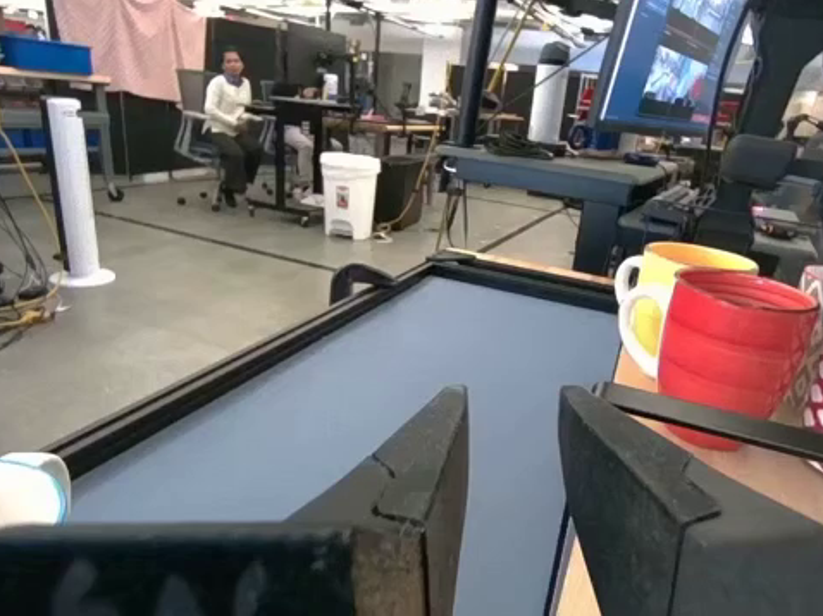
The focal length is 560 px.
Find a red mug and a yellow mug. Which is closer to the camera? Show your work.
Red mug: pixel (741, 317), depth ~ 34.0 cm
Yellow mug: pixel (656, 272), depth ~ 43.8 cm
Comparison: 34.0 < 43.8
Answer: red mug
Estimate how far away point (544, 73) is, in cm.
135.2
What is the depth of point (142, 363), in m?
1.963
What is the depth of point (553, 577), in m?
0.314
